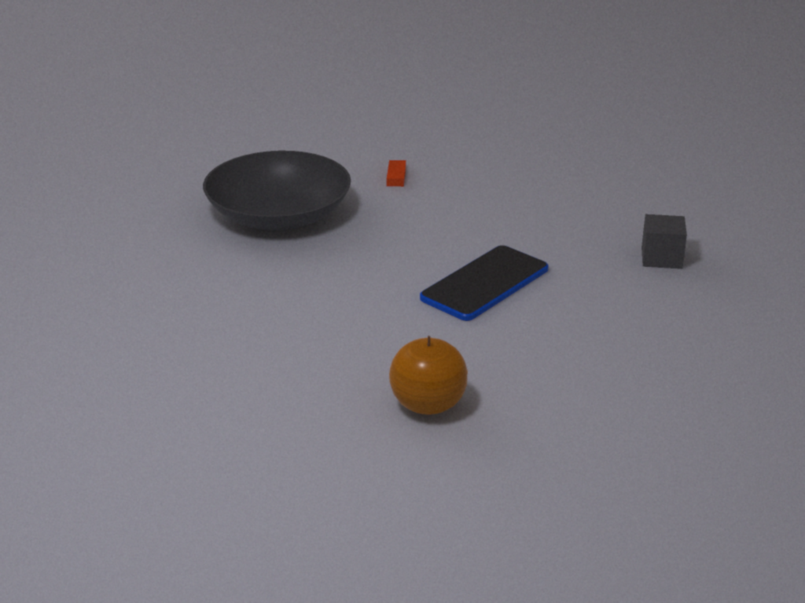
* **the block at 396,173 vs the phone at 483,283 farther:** block
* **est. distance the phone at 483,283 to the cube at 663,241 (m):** 0.20
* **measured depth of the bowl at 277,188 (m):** 1.56
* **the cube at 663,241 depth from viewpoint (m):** 1.40
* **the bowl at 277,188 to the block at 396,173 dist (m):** 0.15
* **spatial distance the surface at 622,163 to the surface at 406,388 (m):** 0.60
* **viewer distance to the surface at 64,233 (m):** 1.48
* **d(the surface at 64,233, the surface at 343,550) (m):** 0.62
